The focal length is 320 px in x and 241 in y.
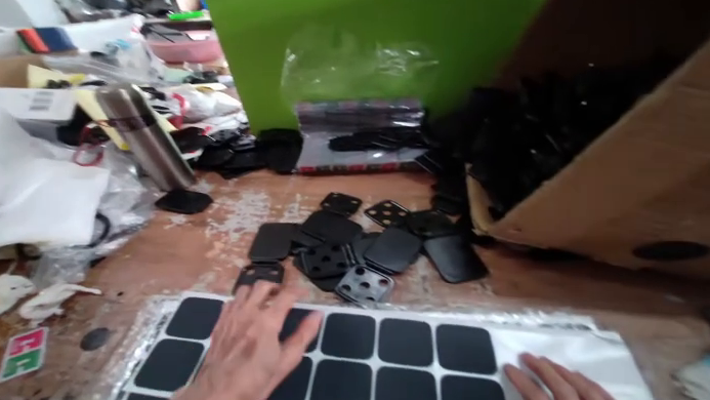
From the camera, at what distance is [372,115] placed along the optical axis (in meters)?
0.612

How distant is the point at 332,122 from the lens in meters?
0.619

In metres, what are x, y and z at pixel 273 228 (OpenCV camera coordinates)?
(-0.121, 0.056, 0.467)

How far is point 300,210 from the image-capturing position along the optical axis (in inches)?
20.32

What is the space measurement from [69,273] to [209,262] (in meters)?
0.181

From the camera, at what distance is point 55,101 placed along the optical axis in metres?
0.486

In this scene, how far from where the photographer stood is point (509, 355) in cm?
33.2

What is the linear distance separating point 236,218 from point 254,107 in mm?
306

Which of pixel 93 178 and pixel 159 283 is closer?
pixel 159 283

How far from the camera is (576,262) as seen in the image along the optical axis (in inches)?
16.75

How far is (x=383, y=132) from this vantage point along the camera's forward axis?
0.615 m

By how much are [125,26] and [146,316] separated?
1.574 meters

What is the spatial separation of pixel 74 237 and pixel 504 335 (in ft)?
1.834

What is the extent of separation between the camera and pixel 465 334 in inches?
13.68

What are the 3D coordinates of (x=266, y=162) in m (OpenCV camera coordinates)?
(-0.172, -0.095, 0.603)

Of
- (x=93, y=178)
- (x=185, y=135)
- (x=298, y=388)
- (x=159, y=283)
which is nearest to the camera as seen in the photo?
(x=298, y=388)

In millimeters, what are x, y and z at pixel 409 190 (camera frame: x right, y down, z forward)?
(89, -22, 550)

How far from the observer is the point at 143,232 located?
19.29 inches

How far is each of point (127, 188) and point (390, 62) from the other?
533 mm

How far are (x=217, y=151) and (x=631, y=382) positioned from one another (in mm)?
716

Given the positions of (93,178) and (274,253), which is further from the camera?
(93,178)

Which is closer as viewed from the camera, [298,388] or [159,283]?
[298,388]

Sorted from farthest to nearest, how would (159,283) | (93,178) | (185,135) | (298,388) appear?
1. (185,135)
2. (93,178)
3. (159,283)
4. (298,388)
